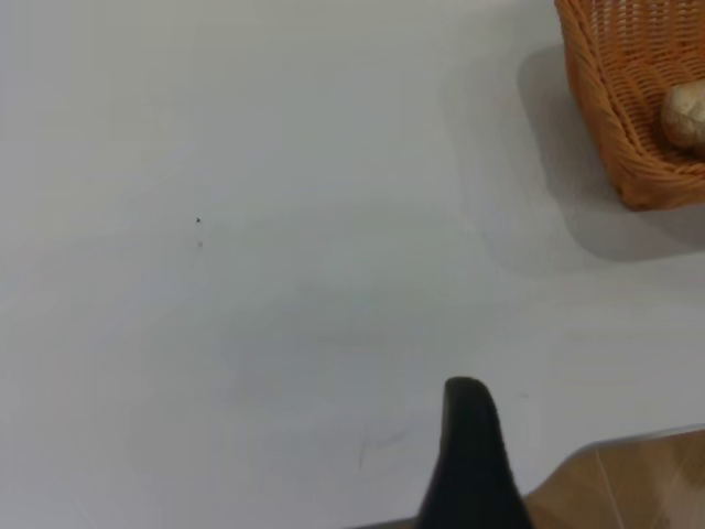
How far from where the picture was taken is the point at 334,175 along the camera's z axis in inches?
20.21

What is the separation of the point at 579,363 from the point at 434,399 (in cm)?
9.7

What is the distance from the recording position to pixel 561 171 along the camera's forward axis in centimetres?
50.8

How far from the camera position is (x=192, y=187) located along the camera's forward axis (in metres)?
0.513

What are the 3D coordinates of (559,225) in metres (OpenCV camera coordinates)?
(0.142, -0.034, 0.485)

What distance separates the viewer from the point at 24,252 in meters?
0.493

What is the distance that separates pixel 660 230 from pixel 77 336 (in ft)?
1.346

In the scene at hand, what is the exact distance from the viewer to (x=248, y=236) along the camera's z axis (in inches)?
19.36

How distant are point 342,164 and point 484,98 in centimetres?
12.9

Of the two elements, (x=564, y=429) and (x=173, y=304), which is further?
(x=173, y=304)

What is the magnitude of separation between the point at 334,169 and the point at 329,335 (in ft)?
0.450

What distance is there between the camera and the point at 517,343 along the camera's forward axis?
44.5cm

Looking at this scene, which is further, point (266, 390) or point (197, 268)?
point (197, 268)

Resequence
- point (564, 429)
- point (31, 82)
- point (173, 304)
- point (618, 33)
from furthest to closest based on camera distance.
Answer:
point (31, 82) > point (618, 33) > point (173, 304) > point (564, 429)

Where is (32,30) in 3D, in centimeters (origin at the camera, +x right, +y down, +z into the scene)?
(-28.5, -21.1, 59.2)

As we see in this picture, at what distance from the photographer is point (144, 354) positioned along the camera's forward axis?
0.453 meters

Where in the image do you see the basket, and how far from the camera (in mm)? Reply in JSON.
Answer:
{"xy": [632, 164], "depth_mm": 404}

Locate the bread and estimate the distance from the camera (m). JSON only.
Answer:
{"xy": [685, 114], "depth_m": 0.463}

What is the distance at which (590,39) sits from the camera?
44.4 cm
